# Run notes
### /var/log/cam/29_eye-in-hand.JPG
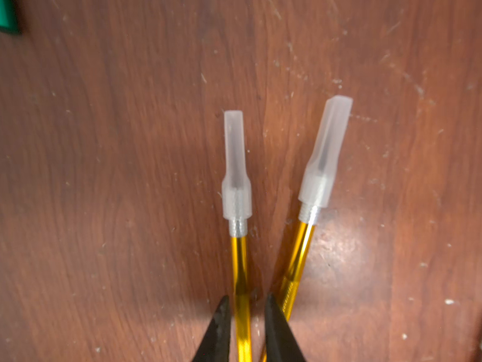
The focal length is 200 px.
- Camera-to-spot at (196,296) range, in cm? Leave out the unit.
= 10.5
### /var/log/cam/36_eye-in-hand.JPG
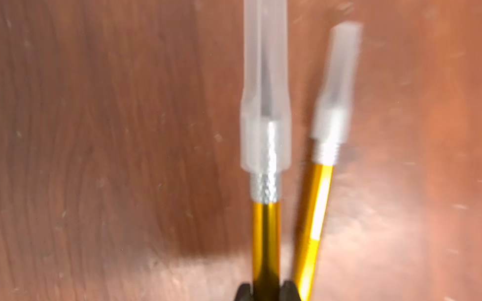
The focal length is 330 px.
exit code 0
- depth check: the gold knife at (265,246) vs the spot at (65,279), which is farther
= spot at (65,279)
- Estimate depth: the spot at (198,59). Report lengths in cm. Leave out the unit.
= 12.3
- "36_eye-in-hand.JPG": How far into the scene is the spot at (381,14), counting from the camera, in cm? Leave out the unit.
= 12.1
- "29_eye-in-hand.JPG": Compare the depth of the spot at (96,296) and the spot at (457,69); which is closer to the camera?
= spot at (457,69)
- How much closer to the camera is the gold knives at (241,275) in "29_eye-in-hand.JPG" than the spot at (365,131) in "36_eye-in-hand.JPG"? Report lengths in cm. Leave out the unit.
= 3.4
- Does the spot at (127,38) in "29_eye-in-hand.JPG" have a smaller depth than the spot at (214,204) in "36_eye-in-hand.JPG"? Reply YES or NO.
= YES
